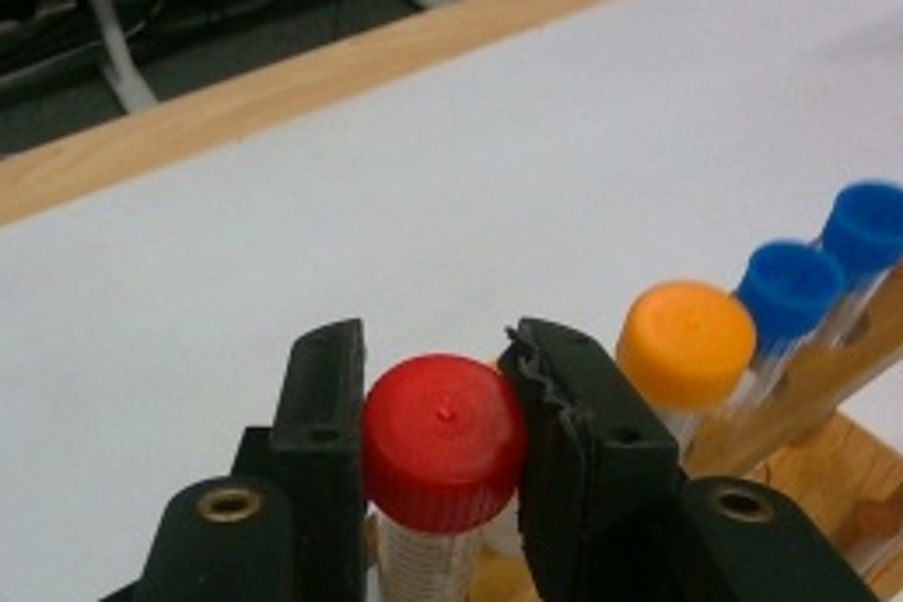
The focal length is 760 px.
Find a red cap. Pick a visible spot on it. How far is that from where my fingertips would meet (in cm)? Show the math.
Where the fingertips would meet: pixel (437, 405), depth ≈ 11.2 cm
Red cap: pixel (442, 418), depth ≈ 8.8 cm
Ahead = object depth - fingertip depth = 8.8 - 11.2 = -2.4 cm
Right of the fingertips ≈ -0.2 cm
Down from the fingertips ≈ 0.0 cm
Straight-line distance = sqrt(ahead^2 + right^2 + down^2) = sqrt((-2.4)^2 + (-0.2)^2 + 0.0^2) = 2.4 cm
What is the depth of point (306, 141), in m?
0.394
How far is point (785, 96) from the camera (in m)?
0.391
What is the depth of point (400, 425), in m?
0.087
